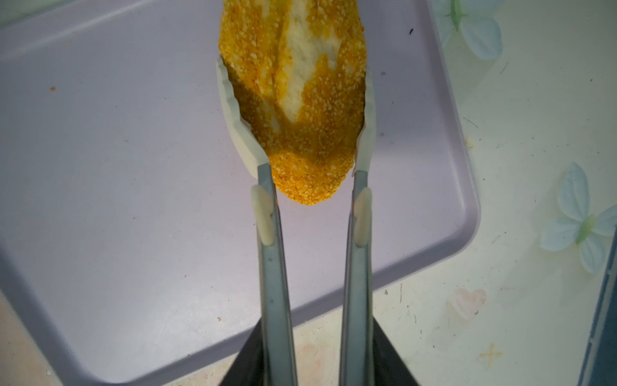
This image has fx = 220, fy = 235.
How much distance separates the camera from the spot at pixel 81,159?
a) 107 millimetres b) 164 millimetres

b)

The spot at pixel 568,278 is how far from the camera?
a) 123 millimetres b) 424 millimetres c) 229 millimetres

c)

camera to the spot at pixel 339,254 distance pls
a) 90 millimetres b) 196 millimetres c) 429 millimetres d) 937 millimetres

b)

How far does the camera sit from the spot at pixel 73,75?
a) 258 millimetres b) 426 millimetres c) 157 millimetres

c)

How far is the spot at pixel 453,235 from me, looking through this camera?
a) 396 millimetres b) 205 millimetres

b)

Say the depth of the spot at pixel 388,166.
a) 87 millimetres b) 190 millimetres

b)

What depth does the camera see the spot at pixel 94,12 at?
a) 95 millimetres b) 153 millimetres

b)

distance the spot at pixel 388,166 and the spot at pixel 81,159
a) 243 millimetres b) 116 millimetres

a)

